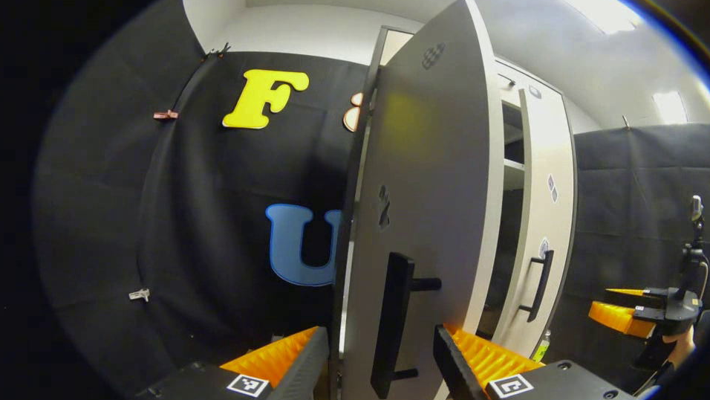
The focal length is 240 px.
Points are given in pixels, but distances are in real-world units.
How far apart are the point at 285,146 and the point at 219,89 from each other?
0.440 metres

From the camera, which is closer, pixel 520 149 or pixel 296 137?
pixel 520 149

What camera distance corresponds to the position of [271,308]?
75.0 centimetres

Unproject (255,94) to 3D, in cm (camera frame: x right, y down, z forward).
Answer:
(-40.0, -47.7, 79.6)

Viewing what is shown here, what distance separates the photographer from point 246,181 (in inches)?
30.35

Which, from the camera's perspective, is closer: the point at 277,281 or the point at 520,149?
the point at 520,149

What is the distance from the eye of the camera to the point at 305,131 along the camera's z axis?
83.5 centimetres

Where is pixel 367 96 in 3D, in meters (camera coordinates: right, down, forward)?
(0.018, -0.216, 0.397)

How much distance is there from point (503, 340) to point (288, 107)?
41.95 inches

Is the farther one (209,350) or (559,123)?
(209,350)

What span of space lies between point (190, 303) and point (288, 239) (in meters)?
0.510

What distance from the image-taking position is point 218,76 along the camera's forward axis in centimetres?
76.0

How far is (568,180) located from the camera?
1.358 feet

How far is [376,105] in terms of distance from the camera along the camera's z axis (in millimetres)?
389

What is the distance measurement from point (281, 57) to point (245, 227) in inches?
32.07

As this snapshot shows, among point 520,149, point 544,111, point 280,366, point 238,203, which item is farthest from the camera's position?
point 238,203

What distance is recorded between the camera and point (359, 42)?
3.064ft

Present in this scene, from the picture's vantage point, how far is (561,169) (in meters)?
0.415

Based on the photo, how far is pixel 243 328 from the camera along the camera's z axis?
71.4 centimetres

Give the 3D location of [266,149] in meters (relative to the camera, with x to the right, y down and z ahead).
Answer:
(-0.319, -0.207, 0.795)

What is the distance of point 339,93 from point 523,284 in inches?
37.44

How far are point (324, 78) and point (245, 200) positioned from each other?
0.628 meters

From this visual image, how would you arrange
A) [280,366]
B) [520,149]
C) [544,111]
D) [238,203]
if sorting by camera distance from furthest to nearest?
[238,203]
[520,149]
[544,111]
[280,366]
